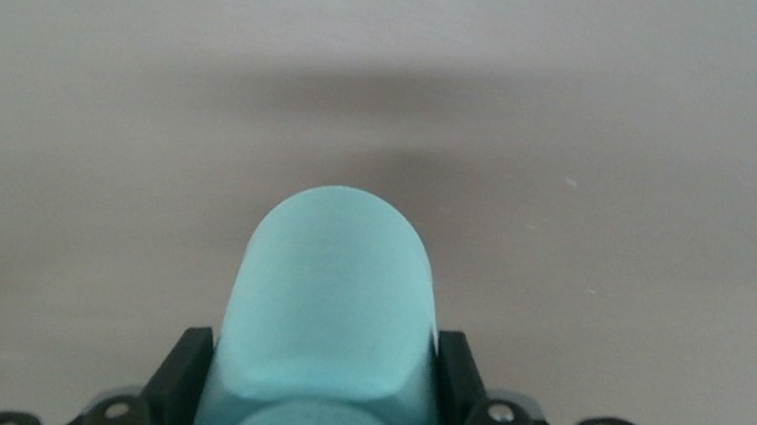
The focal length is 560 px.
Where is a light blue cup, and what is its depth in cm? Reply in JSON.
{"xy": [319, 407], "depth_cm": 11.5}
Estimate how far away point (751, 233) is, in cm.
36.7
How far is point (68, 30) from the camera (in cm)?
34.3
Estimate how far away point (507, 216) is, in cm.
36.6
